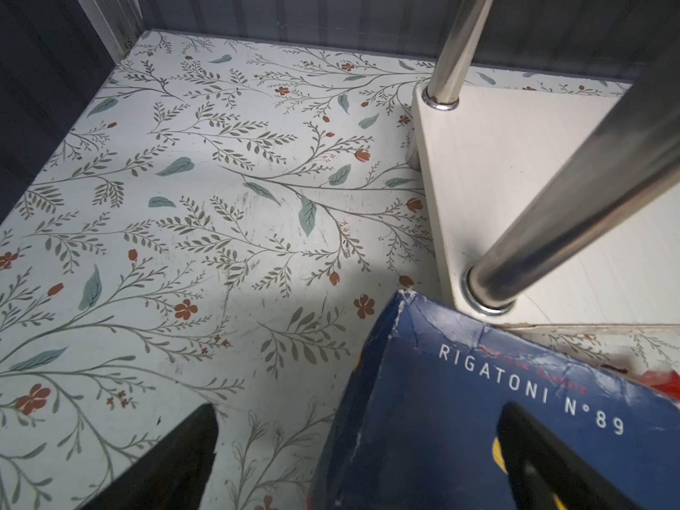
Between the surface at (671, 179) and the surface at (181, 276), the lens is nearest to the surface at (671, 179).
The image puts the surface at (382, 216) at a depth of 25.5 centimetres.
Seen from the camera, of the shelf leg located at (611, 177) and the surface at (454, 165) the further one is the surface at (454, 165).
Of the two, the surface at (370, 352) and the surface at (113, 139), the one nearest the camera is the surface at (370, 352).
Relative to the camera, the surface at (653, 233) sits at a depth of 17.5 centimetres.
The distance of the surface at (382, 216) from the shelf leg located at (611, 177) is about 18.4 centimetres.
